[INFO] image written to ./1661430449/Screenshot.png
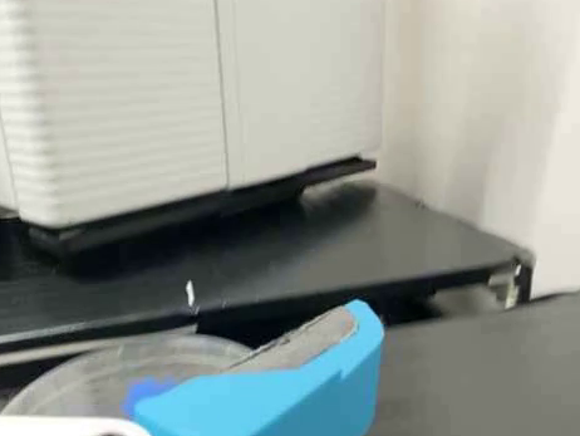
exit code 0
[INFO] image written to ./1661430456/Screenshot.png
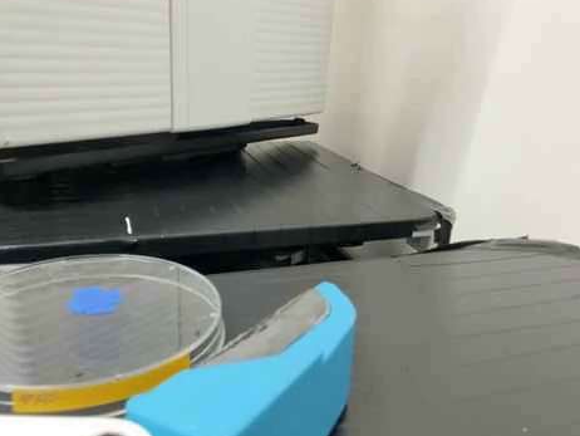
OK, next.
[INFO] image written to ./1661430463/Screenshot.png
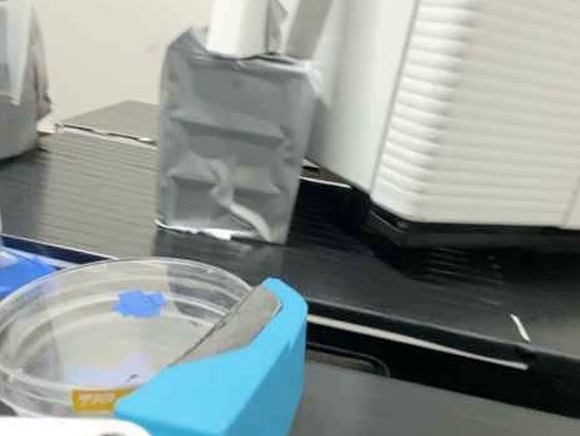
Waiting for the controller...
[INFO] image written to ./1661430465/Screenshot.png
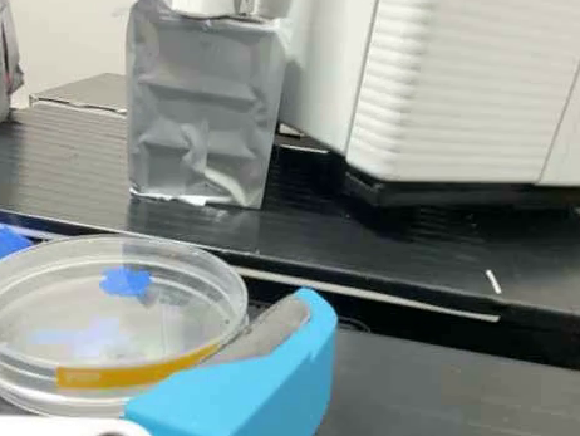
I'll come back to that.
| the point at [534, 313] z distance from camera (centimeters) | 28.2 |
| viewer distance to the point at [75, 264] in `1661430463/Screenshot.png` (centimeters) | 31.6 |
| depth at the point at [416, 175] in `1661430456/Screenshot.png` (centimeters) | 47.7 |
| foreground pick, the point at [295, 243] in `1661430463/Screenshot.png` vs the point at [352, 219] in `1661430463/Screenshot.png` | point at [295, 243] in `1661430463/Screenshot.png` |
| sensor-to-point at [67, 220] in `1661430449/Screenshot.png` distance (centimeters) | 30.8 |
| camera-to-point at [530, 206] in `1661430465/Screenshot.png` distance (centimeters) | 39.2 |
